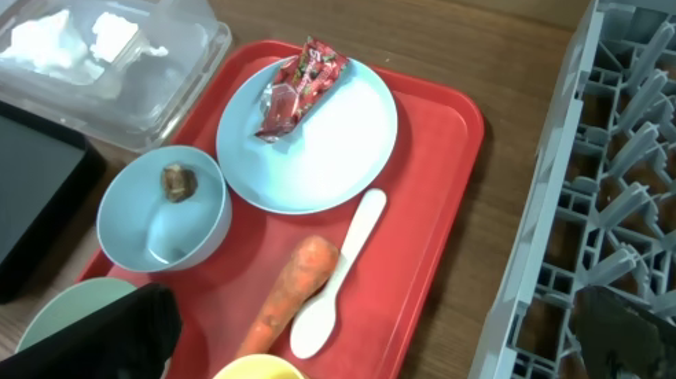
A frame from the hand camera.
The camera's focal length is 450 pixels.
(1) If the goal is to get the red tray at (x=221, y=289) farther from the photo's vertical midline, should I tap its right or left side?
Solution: right
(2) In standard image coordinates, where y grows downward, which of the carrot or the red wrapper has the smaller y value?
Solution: the red wrapper
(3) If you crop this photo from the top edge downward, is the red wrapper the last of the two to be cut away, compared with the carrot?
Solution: no
